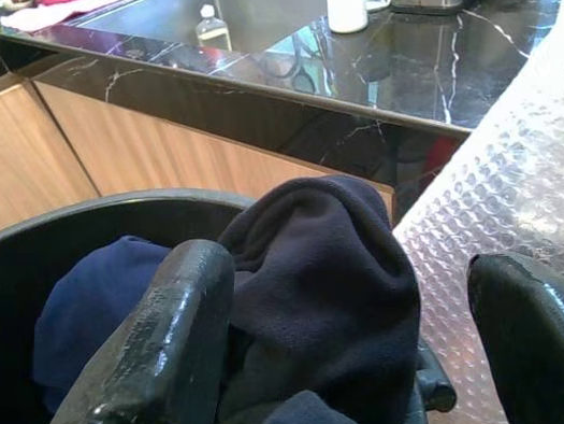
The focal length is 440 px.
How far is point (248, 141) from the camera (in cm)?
65.2
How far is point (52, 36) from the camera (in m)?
0.901
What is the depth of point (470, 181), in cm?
22.7
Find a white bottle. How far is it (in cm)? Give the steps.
Position in the image: (344, 0)
Edges: (327, 4), (366, 0)
Size in the image = sqrt((366 - 327)**2 + (4 - 0)**2) = 39 px
Physical size ~ 5.5 cm
Distance = focal length * physical size / size in the image = 440 * 5.5 / 39 = 62.1 cm
